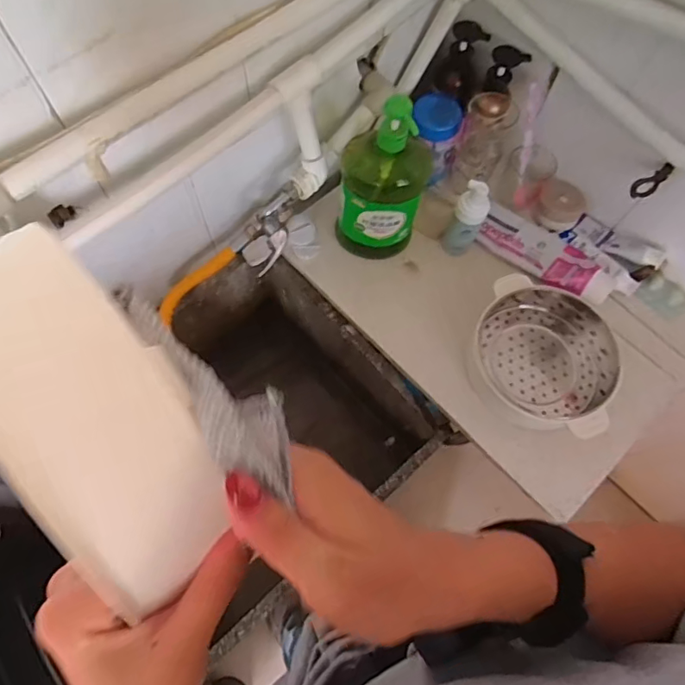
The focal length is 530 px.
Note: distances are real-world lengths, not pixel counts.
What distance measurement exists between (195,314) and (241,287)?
0.09 metres

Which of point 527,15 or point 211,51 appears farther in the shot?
point 527,15

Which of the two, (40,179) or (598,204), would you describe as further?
(598,204)

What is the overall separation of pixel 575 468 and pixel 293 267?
48.4 cm

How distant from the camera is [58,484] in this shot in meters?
0.17

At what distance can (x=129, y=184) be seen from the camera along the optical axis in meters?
0.57

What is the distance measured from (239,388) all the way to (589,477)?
0.67 meters

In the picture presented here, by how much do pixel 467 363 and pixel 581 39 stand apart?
17.21 inches

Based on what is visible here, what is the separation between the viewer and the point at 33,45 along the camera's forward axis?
39.3 centimetres

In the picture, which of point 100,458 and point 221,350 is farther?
point 221,350

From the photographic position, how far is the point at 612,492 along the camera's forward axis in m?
1.35

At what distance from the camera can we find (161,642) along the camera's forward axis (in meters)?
0.20

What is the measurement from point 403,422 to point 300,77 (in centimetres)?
52.9

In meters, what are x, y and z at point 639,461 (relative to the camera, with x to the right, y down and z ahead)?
(0.579, 0.232, 1.061)

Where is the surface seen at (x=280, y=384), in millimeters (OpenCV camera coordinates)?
(-134, 89, 1127)

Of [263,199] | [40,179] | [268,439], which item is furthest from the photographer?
[263,199]

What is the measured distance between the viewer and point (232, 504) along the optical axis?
19.0 cm

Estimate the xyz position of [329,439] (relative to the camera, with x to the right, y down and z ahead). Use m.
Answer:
(-0.031, 0.211, 1.152)

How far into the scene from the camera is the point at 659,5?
1.935ft

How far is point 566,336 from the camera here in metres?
0.78

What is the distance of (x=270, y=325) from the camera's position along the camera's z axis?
1089 mm

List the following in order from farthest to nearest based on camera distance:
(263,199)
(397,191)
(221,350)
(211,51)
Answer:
(221,350), (263,199), (397,191), (211,51)

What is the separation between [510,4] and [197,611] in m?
0.78
